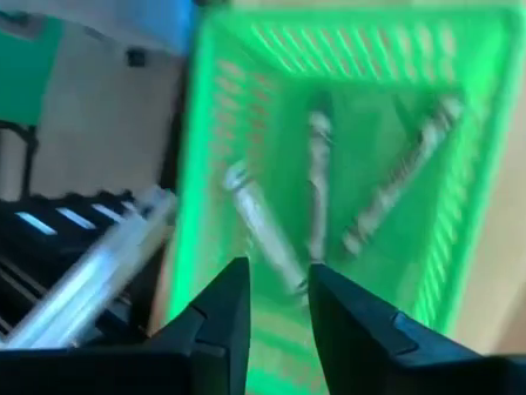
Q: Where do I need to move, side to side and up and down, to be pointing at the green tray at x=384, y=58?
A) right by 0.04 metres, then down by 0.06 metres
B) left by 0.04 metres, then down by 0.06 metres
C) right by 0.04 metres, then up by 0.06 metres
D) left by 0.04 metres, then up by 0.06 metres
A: C
